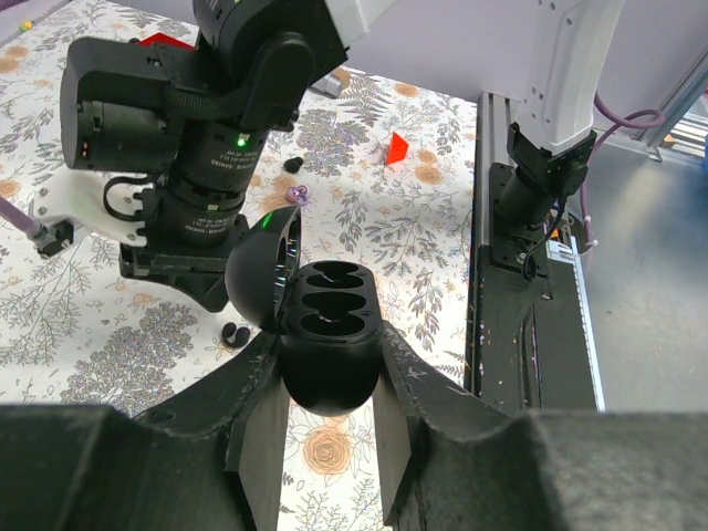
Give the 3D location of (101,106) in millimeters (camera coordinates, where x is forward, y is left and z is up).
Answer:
(247, 134, 84)

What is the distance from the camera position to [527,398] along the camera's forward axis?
465 mm

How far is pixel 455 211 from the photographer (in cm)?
62.5

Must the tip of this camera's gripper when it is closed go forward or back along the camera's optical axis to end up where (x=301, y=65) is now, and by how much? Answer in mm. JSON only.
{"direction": "forward", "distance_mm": 105}

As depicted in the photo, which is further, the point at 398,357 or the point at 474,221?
the point at 474,221

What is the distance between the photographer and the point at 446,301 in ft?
1.721

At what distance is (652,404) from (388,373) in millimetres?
504

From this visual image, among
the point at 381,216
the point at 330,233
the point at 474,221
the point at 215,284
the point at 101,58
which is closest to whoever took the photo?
the point at 101,58

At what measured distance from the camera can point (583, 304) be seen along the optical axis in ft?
1.831

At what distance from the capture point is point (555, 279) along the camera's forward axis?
57.6 cm

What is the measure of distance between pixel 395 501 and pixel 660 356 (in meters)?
0.558

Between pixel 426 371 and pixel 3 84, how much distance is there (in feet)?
2.453

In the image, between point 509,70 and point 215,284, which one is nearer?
point 215,284

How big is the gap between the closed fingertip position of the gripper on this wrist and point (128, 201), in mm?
251

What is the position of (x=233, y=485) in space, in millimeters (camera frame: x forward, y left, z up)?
(65, 17, -31)

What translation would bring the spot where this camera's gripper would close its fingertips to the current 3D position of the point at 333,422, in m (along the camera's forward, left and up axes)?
(0.263, 0.011, -0.116)

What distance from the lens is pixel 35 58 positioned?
660 mm

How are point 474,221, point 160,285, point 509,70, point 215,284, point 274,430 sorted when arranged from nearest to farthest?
point 274,430 → point 215,284 → point 160,285 → point 474,221 → point 509,70

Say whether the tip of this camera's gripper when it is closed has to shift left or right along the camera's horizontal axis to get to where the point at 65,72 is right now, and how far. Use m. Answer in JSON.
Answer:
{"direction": "left", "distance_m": 0.146}

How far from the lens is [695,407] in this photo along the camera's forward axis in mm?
498

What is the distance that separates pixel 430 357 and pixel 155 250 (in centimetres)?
27.9

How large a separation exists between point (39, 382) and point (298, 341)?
382 mm

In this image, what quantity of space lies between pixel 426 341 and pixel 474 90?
21.47 inches

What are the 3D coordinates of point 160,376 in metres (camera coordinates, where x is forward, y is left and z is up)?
(0.406, 0.168, -0.097)

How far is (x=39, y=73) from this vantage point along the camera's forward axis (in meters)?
0.640

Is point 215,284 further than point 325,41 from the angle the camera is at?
Yes

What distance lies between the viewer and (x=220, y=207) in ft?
1.075
